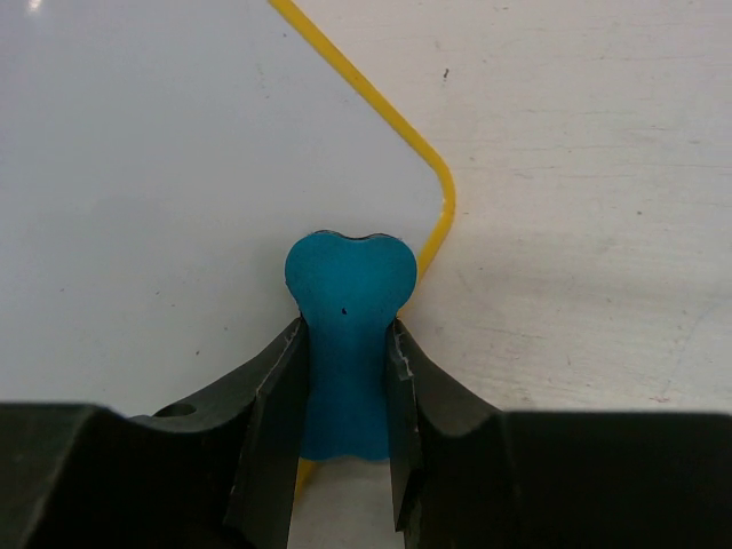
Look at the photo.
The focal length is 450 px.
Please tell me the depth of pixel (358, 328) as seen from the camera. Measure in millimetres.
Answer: 134 mm
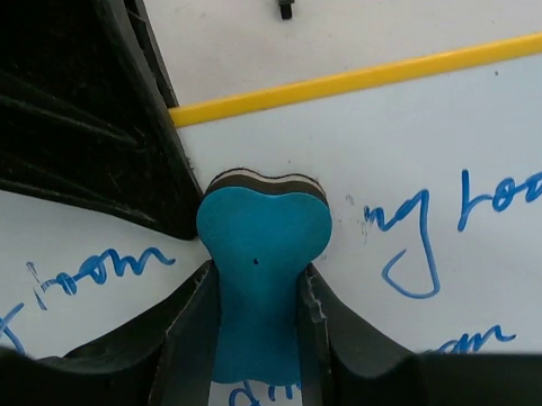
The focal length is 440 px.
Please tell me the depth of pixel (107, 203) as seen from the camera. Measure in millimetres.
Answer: 127 mm
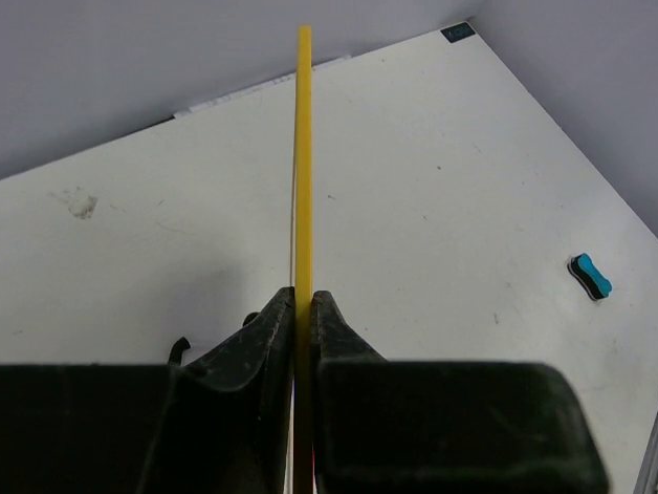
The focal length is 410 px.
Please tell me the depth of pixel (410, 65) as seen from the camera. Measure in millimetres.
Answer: 701 mm
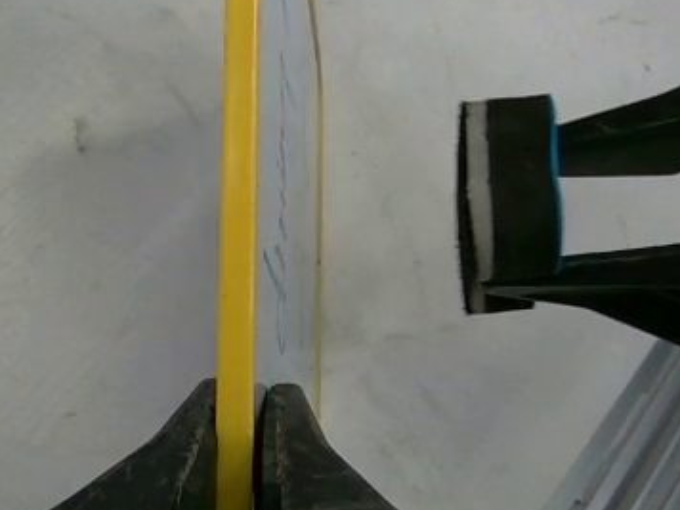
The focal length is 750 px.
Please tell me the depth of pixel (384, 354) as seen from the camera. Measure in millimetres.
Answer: 340 mm
